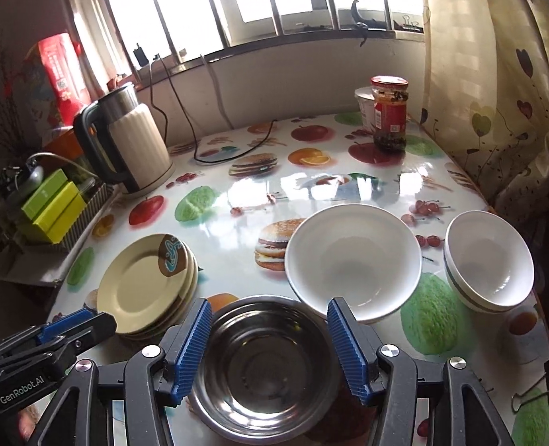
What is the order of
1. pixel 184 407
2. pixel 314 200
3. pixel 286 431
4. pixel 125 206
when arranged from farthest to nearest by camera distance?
pixel 125 206 → pixel 314 200 → pixel 184 407 → pixel 286 431

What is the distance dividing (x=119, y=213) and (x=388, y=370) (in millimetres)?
539

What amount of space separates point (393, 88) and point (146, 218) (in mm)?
482

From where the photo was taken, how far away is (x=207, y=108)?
0.60 meters

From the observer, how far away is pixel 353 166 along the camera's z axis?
390 mm

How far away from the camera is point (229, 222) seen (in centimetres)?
34.9

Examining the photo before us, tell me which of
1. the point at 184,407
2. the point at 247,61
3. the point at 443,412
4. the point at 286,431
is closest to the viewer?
the point at 443,412

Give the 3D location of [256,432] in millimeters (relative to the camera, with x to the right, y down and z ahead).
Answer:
(-12, 154, 132)

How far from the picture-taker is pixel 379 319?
14.5cm

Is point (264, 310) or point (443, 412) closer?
point (443, 412)

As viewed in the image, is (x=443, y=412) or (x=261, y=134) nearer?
(x=443, y=412)

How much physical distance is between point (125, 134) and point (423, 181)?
536 millimetres

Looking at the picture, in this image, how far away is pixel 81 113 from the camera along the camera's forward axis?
0.30 meters

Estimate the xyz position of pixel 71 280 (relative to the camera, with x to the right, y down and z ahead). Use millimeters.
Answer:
(-383, 101, 336)

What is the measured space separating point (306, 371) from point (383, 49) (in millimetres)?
672

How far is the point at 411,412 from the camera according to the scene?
42 millimetres

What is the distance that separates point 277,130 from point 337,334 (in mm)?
534

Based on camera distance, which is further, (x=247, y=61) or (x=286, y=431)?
(x=247, y=61)

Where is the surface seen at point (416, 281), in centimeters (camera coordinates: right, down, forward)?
(10.3, 4.1, 15.3)

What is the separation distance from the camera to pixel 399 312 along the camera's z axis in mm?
205

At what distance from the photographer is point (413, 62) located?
459 mm

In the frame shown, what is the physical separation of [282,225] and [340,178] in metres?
0.13

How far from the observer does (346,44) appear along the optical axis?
1.516 ft
